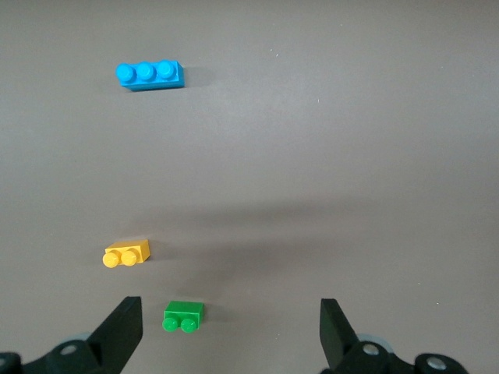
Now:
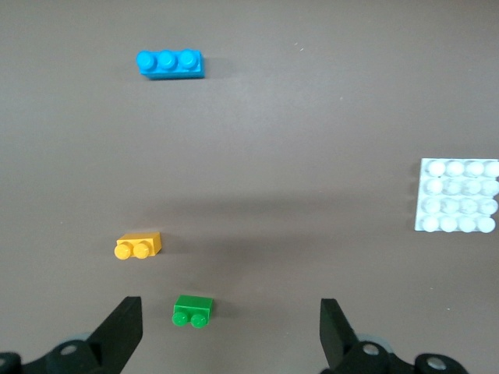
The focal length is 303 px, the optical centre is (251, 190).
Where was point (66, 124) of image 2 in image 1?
[52, 137]
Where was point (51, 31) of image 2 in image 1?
[34, 49]
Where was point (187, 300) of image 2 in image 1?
[177, 305]
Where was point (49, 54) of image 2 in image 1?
[33, 71]
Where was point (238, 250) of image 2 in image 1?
[225, 254]
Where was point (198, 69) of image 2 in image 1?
[176, 79]
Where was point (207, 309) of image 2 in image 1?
[197, 314]
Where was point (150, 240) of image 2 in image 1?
[138, 247]
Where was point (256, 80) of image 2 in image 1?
[235, 87]
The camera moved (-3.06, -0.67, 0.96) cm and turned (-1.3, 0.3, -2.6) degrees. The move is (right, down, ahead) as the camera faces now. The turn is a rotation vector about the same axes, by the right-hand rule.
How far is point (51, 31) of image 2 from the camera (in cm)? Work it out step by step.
Match in image 1: (34, 49)
Lens distortion: small
Corrected for the turn = (34, 49) rotated by (1.3, -0.3, 2.6) degrees = (36, 30)
Parallax in x = 36 − 51 = -15 px
Pixels from centre = 36 − 251 = -215 px
Depth = (focal length × move right − pixels from centre × move ahead) / parallax = (303 × (-3.06) − (-215) × 0.96) / (-15) = (-927.18 − (-206.4)) / (-15) = -720.78 / (-15) = 48.1 cm
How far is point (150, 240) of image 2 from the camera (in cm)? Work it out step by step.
Match in image 1: (138, 247)
Lens distortion: small
Corrected for the turn = (138, 247) rotated by (1.3, -0.3, 2.6) degrees = (134, 235)
Parallax in x = 134 − 150 = -16 px
Pixels from centre = 134 − 251 = -117 px
Depth = (focal length × move right − pixels from centre × move ahead) / parallax = (303 × (-3.06) − (-117) × 0.96) / (-16) = (-927.18 − (-112.32)) / (-16) = -814.86 / (-16) = 50.9 cm
